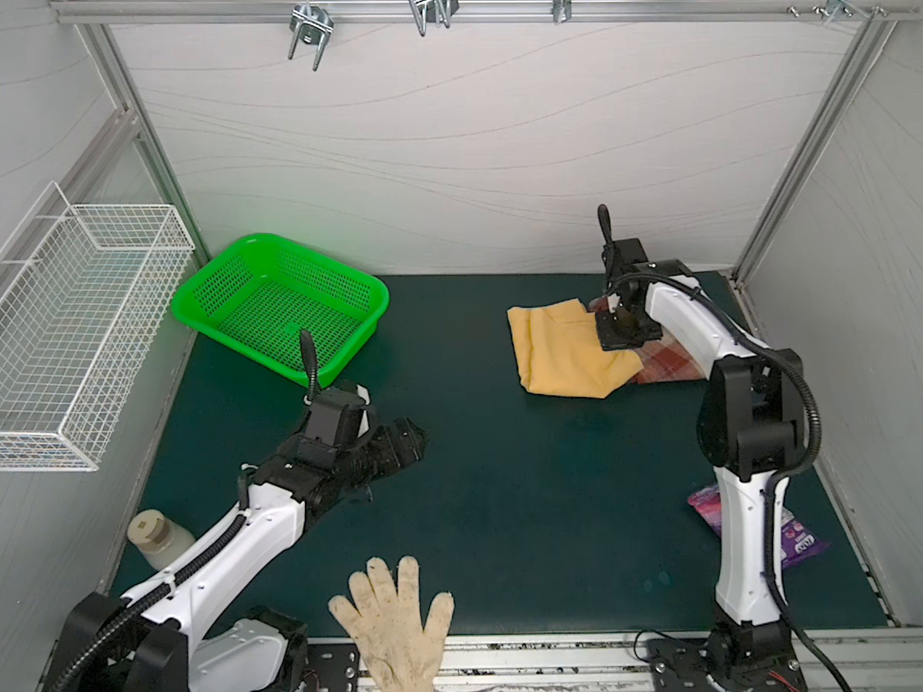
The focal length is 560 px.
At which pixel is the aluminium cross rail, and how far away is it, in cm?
(66, 7), 78.5 cm
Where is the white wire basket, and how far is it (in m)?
(21, 370), 0.683 m
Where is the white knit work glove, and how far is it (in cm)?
(402, 648), 76.7 cm
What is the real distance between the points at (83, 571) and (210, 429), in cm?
27.5
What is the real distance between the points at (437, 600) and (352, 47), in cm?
85.3
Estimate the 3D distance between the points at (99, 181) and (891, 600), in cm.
136.5
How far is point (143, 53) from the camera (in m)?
0.884
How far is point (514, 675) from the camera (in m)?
0.764
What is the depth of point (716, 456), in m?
0.625
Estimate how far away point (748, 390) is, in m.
0.591
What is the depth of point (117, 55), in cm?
88.5
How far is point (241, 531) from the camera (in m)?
0.525
